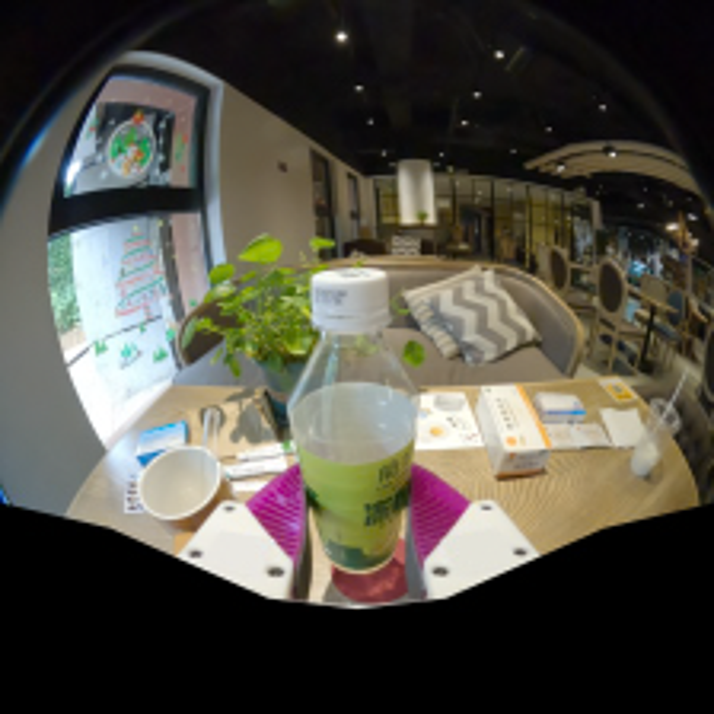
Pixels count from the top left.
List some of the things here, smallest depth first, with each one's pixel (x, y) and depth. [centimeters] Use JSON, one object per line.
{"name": "white paper bowl", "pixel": [180, 486], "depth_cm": 20.9}
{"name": "white orange box", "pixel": [517, 444], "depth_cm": 29.6}
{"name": "white paper sheet", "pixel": [562, 435], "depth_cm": 34.9}
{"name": "green potted plant", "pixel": [269, 304], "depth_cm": 36.7}
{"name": "white paper sheet", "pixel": [444, 419], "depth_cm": 43.4}
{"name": "gray sofa", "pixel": [559, 352], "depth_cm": 95.6}
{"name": "gray zigzag pillow", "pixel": [486, 326], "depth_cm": 107.0}
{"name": "wooden chair", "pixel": [202, 342], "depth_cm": 118.9}
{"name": "wooden chair", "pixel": [559, 266], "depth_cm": 215.1}

